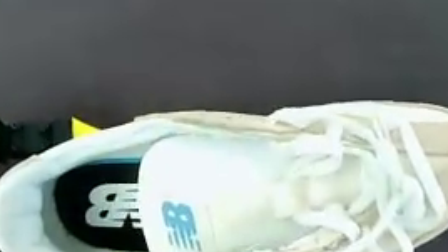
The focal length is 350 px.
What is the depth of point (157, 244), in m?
0.151
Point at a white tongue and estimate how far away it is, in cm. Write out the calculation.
Position in the image: (219, 197)
Edges: (238, 139), (260, 247)
Span in pixels = √((260 − 238)² + (247 − 139)²) = 110 px
Actual span ≈ 5.1 cm
Distance from the camera = focal length × actual span ÷ span in pixels = 350 × 5.1 ÷ 110 = 16.2 cm
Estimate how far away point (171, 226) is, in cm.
15.2
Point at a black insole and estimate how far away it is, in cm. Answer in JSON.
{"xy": [96, 194], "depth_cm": 19.6}
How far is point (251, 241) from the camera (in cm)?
15.6
